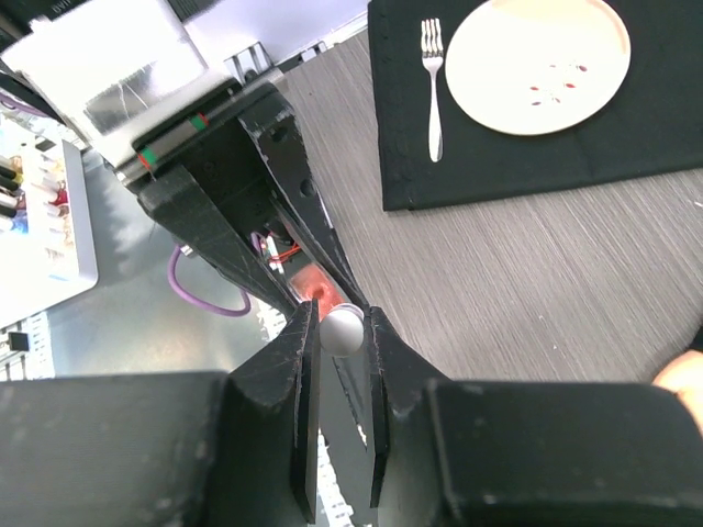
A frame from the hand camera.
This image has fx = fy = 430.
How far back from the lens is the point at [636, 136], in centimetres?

Approx. 47.2cm

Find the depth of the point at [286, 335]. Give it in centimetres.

Approx. 10.8cm

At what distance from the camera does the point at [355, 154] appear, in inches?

Approx. 22.5in

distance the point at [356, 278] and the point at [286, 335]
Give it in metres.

Approx. 0.423m

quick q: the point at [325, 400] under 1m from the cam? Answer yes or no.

Yes

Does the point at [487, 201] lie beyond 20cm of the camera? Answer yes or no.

Yes

